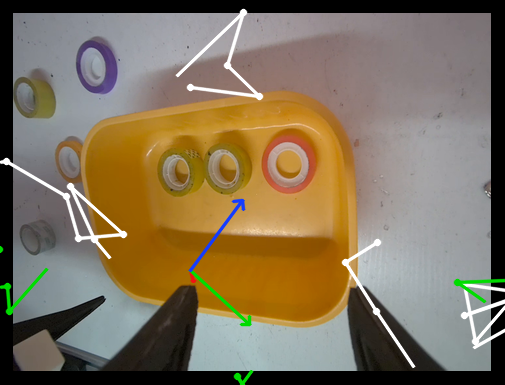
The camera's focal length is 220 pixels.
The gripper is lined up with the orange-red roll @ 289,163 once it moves 8 millimetres to the right and 1 millimetre up.
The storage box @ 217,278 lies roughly 152 millimetres from the fingertips.
